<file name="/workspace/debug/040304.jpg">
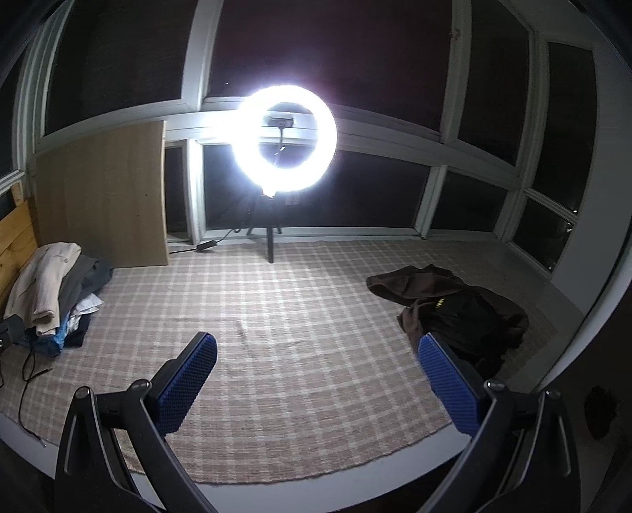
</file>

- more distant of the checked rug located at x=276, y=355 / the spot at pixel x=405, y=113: The spot at pixel x=405, y=113
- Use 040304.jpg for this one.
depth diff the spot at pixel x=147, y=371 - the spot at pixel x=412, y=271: -39.6 cm
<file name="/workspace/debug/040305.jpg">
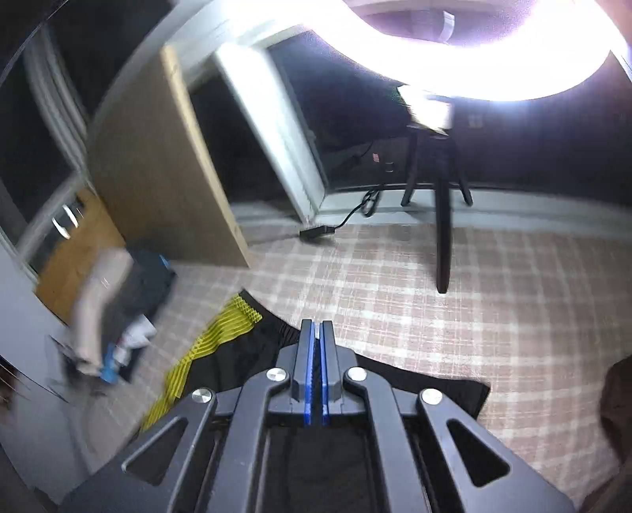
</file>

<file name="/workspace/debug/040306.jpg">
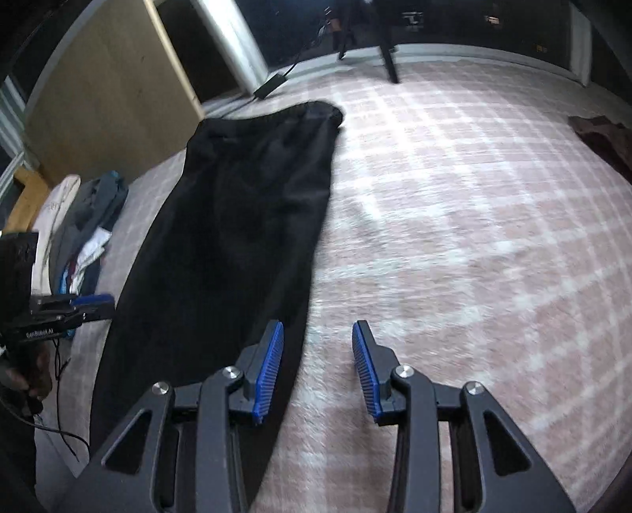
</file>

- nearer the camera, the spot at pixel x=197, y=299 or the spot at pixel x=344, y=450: The spot at pixel x=344, y=450
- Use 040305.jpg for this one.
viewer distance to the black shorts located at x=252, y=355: 28.5 cm
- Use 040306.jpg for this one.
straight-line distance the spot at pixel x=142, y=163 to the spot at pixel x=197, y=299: 40.7 cm
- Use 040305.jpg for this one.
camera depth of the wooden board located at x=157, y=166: 31.2 cm
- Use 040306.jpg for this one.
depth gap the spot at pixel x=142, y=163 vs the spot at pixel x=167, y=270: 17.1 cm
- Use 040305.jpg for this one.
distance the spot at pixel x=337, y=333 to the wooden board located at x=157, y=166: 37.6 cm
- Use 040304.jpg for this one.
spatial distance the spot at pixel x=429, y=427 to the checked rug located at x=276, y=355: 32.1 cm
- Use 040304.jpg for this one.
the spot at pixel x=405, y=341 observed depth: 50.4 cm
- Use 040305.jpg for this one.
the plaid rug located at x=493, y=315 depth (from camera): 21.1 cm
